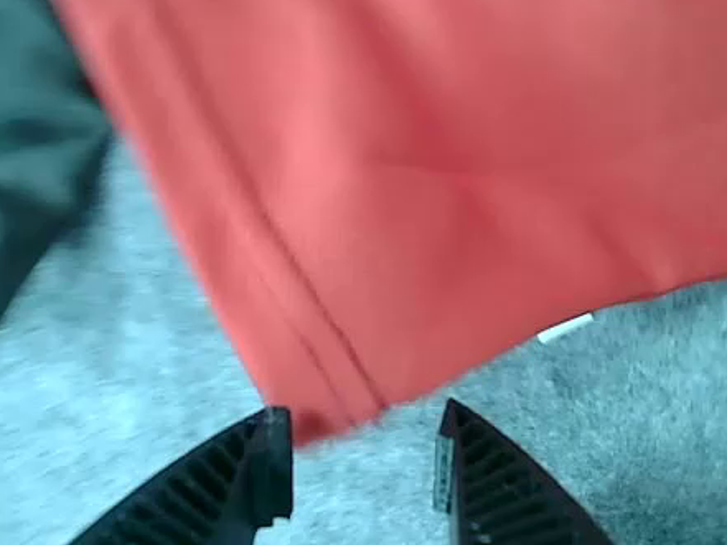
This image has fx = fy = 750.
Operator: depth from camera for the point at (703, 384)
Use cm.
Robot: approx. 19.4 centimeters
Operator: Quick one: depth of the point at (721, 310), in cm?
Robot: approx. 19.1 centimeters
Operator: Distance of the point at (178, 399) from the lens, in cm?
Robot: approx. 20.2 centimeters
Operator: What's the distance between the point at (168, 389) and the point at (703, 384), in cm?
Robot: approx. 13.9 centimeters
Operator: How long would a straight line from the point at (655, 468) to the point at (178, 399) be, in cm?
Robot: approx. 12.7 centimeters
